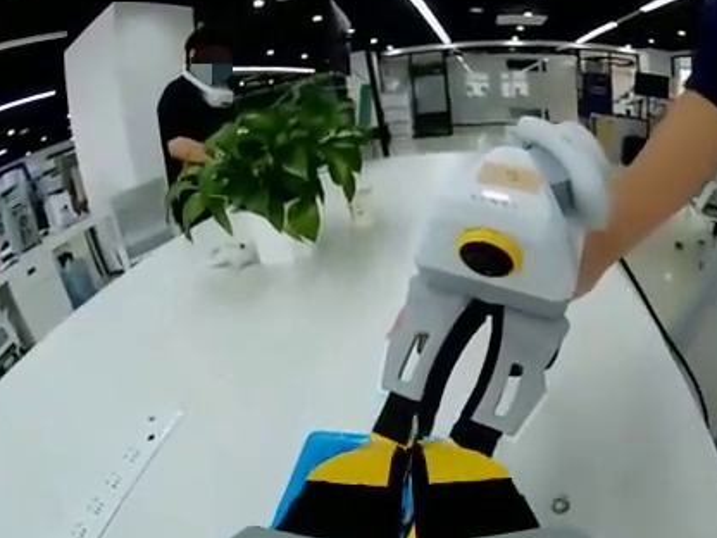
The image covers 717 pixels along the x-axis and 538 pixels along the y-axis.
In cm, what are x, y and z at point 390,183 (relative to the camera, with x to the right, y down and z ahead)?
(10.8, -30.0, 124.8)

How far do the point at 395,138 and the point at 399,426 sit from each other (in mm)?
6423

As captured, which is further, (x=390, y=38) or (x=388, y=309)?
(x=390, y=38)

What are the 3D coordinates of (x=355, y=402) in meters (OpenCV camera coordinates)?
(-0.005, 0.139, 0.363)

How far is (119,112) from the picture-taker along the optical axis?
7.737 ft

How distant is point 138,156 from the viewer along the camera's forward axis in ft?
8.495

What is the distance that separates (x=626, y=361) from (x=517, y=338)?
279 millimetres

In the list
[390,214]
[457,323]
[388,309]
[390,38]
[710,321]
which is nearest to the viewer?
[457,323]

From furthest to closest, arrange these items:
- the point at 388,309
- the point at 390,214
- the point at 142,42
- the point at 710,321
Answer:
the point at 142,42 → the point at 390,214 → the point at 388,309 → the point at 710,321

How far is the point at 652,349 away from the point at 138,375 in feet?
2.292

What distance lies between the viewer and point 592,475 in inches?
8.56

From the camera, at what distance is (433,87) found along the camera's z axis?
5641 millimetres

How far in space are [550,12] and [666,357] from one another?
19.322 ft

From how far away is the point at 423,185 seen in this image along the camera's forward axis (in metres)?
1.157

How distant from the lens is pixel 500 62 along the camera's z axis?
16.755 feet

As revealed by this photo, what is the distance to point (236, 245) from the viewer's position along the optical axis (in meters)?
0.764

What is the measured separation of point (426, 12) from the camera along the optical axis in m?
4.264

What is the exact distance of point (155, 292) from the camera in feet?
2.421

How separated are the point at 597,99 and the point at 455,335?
260.22 inches

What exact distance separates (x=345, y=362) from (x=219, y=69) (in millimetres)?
1474

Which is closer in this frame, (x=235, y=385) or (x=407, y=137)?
(x=235, y=385)

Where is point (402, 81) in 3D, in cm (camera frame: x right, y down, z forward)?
(68.4, -327.0, 572.3)
